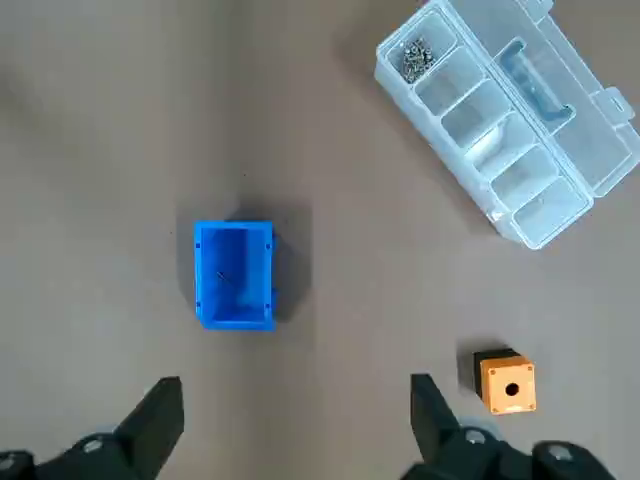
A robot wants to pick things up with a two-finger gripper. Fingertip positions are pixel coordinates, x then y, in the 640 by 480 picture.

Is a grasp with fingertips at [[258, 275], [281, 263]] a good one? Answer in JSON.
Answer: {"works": true}

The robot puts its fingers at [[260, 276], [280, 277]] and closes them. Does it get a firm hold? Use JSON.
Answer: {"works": true}

